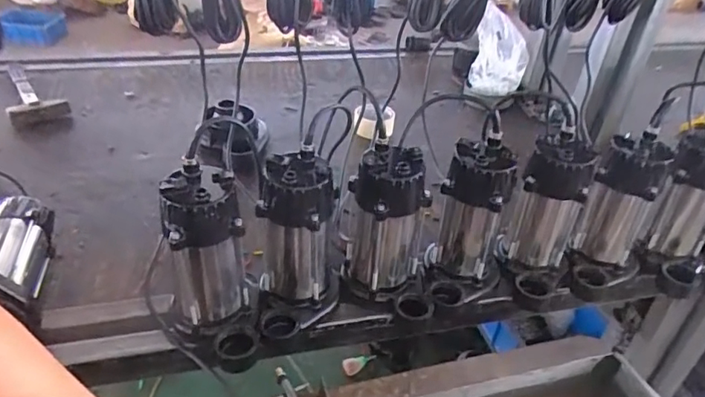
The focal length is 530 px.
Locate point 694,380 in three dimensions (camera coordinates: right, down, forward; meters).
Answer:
(0.988, 0.526, 1.535)

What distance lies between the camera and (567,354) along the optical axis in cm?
75.4

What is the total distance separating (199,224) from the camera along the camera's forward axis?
1.943ft

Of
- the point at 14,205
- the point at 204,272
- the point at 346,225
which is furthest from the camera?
the point at 346,225

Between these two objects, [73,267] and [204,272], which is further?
[73,267]

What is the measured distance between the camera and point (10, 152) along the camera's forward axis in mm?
1058

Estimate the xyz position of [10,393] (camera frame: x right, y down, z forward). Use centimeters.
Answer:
(-24.1, 13.7, 37.3)

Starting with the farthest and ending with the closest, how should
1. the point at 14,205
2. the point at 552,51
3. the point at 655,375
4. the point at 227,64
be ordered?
the point at 227,64 > the point at 552,51 > the point at 655,375 > the point at 14,205

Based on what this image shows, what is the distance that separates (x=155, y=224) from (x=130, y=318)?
218mm

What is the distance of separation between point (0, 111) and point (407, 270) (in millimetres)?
915

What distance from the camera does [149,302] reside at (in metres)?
0.764

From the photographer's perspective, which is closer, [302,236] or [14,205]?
[302,236]

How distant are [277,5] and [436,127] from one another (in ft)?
1.886

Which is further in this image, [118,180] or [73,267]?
[118,180]

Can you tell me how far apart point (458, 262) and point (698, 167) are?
0.379 metres

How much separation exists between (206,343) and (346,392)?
198 millimetres

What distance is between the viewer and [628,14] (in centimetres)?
99.3

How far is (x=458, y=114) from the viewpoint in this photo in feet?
4.385

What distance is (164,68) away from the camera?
122.7 cm

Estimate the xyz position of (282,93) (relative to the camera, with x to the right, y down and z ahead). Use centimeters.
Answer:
(-18.0, -27.3, 137.6)

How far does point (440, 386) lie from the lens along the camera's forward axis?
0.695 meters

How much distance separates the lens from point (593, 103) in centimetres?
116.6

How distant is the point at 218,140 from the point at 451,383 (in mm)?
638
